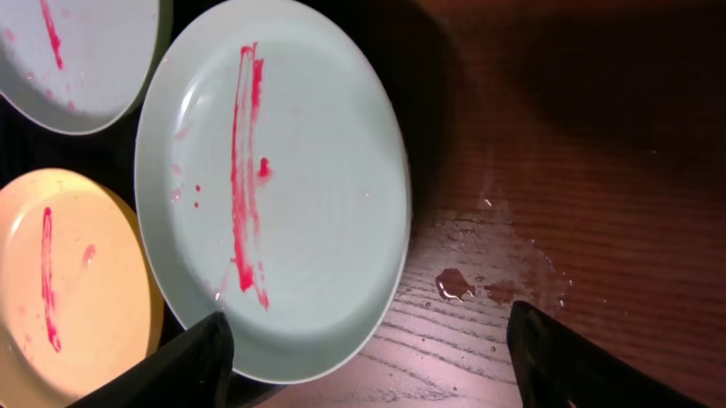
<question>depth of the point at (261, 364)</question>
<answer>Roughly 18.8 cm.</answer>
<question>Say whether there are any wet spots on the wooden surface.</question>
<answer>Yes, there are some wet spots on the wood.</answer>
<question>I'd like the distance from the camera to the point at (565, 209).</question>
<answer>Roughly 16.0 cm.</answer>
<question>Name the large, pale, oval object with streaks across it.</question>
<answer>A plate.</answer>
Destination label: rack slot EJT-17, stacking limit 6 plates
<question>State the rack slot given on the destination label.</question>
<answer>The rack slot is EJT-17.</answer>
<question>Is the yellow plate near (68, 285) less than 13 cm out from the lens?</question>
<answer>No.</answer>
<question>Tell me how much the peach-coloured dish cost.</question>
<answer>The photo can't show what that dish cost.</answer>
